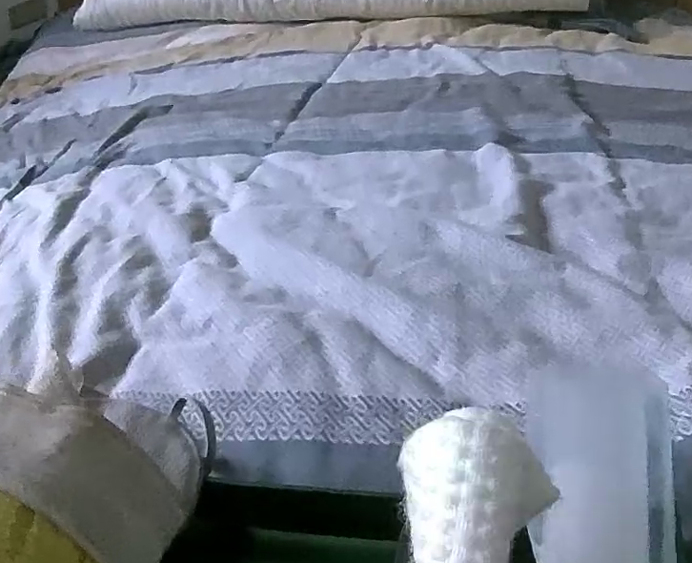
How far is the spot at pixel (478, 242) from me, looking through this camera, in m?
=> 0.381 m.
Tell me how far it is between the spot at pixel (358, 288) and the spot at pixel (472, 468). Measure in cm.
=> 25.5 cm.
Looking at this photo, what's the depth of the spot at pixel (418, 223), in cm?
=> 40.7 cm.
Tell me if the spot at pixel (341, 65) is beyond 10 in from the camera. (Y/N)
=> Y.
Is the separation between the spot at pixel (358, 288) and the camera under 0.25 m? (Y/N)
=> N.
